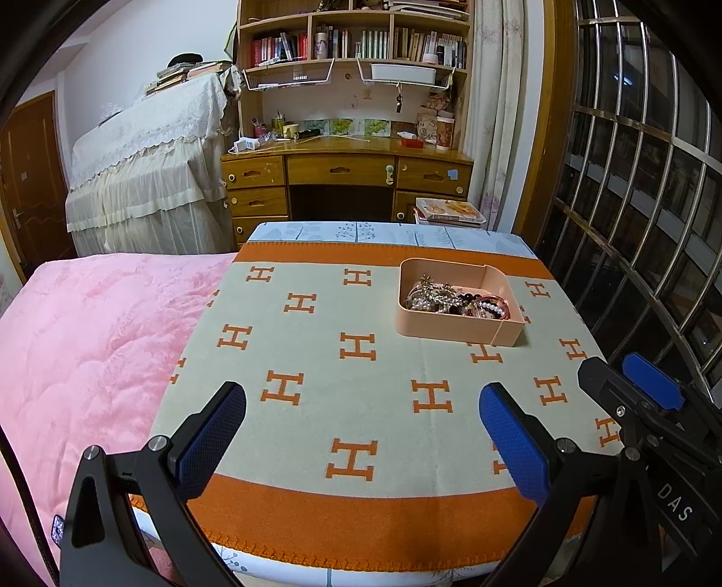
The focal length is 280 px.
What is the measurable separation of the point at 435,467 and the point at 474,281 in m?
0.31

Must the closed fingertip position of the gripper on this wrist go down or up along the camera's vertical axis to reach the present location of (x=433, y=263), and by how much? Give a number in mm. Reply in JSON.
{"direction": "up", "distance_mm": 103}

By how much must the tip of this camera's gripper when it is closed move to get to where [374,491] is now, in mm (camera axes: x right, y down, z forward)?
(15, 141, 90)

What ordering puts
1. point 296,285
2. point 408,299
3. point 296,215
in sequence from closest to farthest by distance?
point 408,299 < point 296,285 < point 296,215

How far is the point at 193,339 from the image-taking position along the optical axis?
35.4cm

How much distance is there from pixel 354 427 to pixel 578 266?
88.0cm

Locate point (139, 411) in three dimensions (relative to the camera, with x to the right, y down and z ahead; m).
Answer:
(-0.415, 0.199, 0.374)

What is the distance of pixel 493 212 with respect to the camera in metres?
1.13

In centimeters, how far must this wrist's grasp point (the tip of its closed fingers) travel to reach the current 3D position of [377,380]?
19.6

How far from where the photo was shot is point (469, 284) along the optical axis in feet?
1.46

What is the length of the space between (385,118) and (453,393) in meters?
1.61

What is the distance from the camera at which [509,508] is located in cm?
19.3

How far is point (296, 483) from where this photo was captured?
224mm

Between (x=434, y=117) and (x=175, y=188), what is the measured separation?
1.39 metres

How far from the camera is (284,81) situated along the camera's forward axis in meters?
1.20

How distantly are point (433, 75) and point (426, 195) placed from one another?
2.071 feet

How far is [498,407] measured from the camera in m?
0.09

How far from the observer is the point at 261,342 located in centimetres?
35.6

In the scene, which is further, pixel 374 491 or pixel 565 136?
pixel 565 136

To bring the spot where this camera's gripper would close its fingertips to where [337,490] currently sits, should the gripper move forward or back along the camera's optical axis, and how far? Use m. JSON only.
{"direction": "forward", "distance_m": 0.091}

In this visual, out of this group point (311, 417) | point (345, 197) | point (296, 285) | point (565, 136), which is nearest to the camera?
point (311, 417)

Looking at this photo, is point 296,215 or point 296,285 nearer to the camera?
point 296,285

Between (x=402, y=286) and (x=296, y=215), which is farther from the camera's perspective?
(x=296, y=215)

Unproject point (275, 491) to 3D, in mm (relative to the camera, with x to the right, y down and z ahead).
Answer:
(-80, 179, 216)

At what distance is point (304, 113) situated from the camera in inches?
53.28

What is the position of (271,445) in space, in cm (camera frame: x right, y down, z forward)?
(-9.1, 14.5, 25.3)

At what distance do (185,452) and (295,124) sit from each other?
66.17 inches
